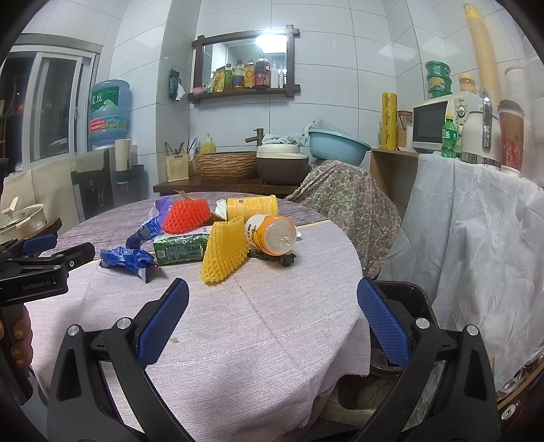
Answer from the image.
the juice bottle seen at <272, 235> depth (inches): 11.7
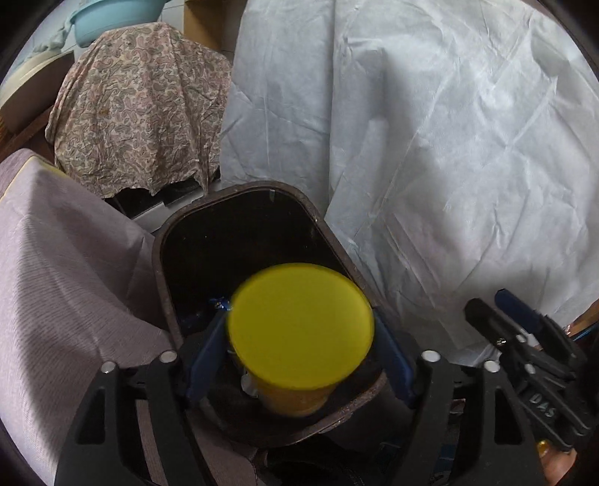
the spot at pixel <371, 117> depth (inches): 8.8
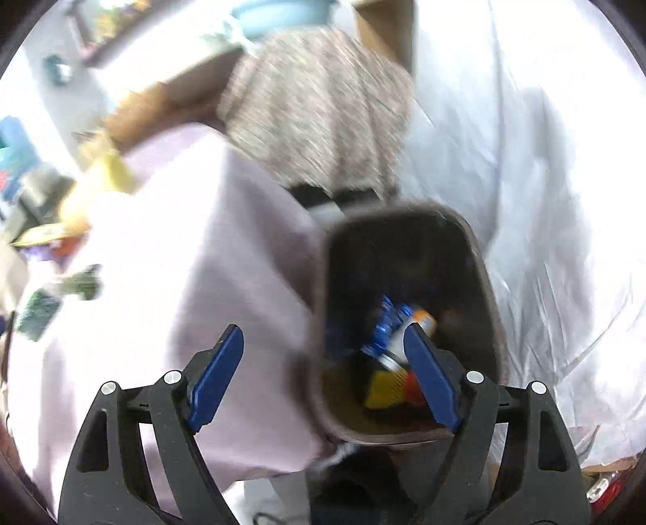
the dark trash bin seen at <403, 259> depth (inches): 15.8
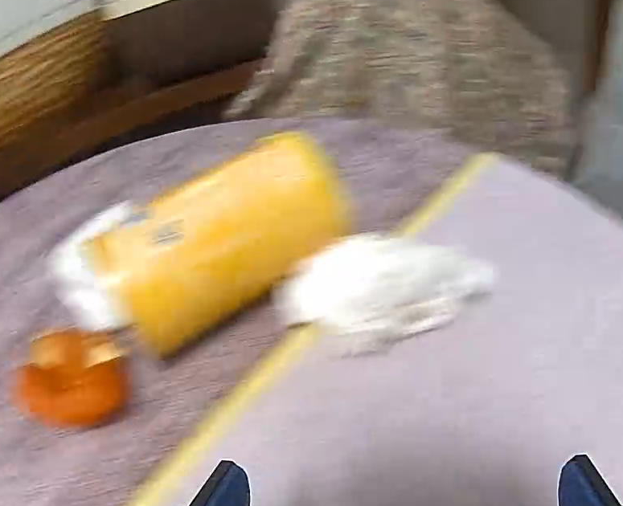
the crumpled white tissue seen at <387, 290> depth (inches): 8.2
